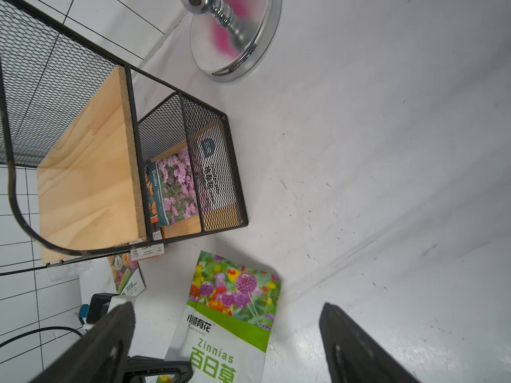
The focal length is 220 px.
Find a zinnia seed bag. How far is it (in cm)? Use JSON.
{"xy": [220, 337], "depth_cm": 25.1}
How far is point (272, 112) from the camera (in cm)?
28.4
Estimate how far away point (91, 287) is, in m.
0.627
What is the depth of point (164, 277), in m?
0.420
